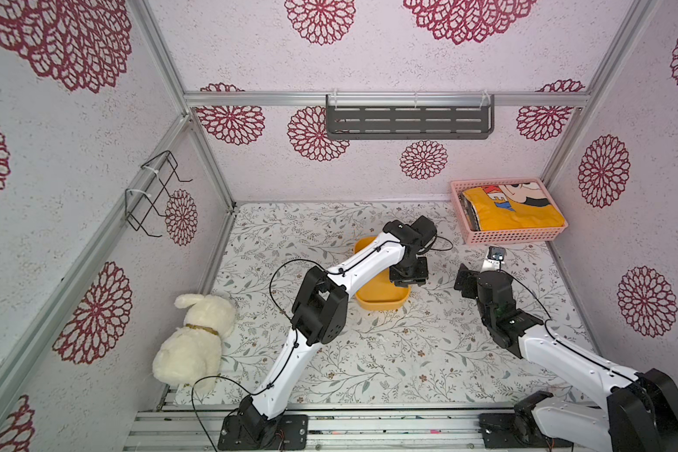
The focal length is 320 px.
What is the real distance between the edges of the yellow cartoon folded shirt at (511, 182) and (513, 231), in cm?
22.1
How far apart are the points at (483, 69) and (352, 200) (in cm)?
62.1
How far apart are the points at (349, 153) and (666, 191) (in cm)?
86.4
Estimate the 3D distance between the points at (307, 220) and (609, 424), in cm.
98.1
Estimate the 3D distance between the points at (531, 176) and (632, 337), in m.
0.61
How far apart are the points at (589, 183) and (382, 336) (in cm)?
78.6
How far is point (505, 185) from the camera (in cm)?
119.7
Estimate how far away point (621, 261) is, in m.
0.87
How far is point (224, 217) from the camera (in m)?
1.27
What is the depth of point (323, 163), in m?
1.15
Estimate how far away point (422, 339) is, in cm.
90.3
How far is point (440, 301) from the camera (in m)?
0.98
